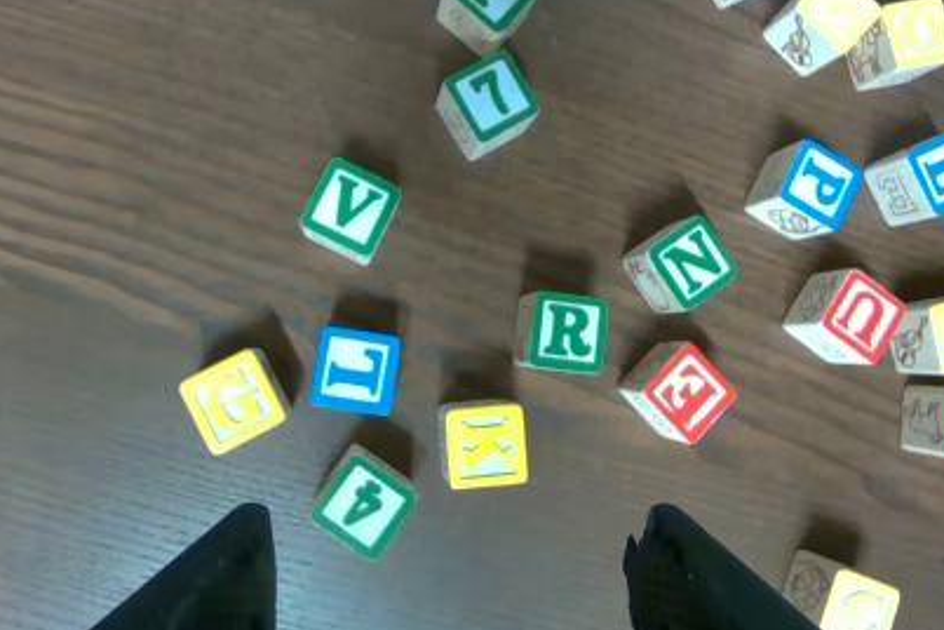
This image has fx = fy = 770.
Which way, right or left, would I slide the gripper in a photo edit to move it toward the yellow block located at (238,405)?
Left.
If a perception system reported the yellow block located at (238,405)'s side relative to the gripper in the camera view with left and right swapped by a bug, which side would it report, left or right?
Right.
